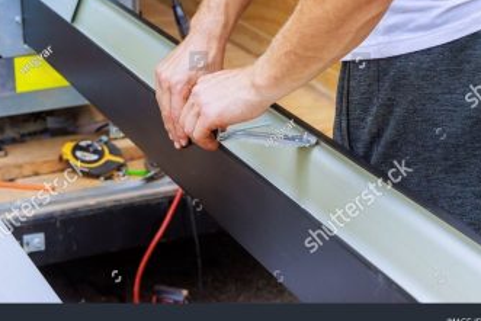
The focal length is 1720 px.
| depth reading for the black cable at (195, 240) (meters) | 2.99 |
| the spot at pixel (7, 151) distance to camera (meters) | 3.02 |
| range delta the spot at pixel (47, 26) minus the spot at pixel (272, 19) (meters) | -0.85 |
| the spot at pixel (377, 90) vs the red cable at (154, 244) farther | red cable at (154, 244) |
